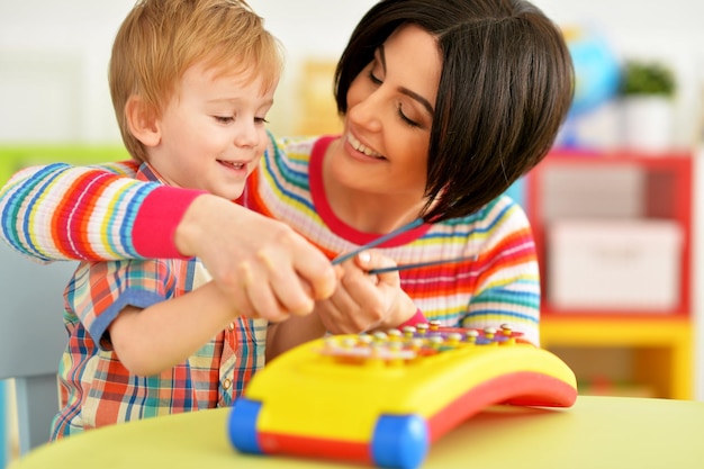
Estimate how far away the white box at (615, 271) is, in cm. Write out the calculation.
Edge pixels: (546, 265), (681, 265)
Actual size: about 27.8 cm
Size in pixels = 681 - 546 = 135 px
Focal length: about 1660 px
Depth = focal length * actual size / size in pixels = 1660 * 27.8 / 135 = 341.8 cm
